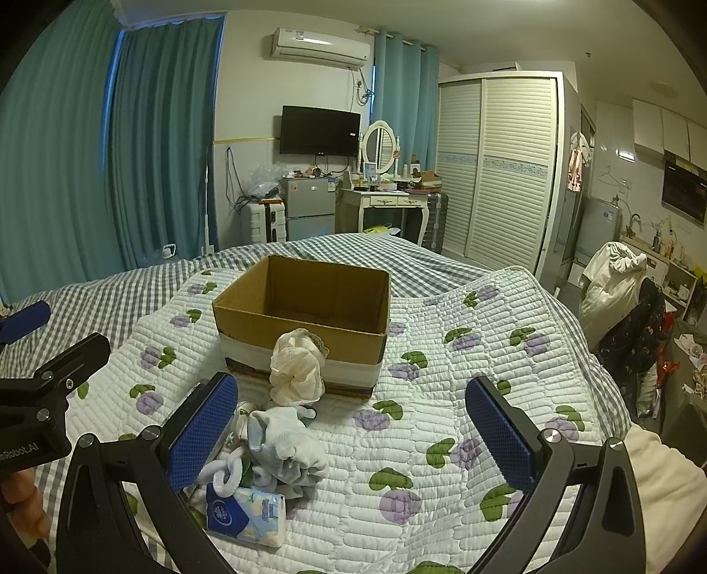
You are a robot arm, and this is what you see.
Depth-wise, how much farther is the open brown cardboard box at column 305, row 305 than the crumpled cream cloth at column 295, row 368? Answer in metres.

0.21 meters

Need depth of the bunched white garment at column 287, row 437 from the camera. Answer in metres.

0.22 meters

Depth to pixel column 229, row 145, please. Answer in metres.

1.77 meters

Need the closer of the small blue tissue pack at column 248, row 515 and pixel column 572, row 234 to the camera.

The small blue tissue pack at column 248, row 515

Which is nearest the camera out of pixel column 553, row 214 and pixel column 439, row 73?

Pixel column 553, row 214

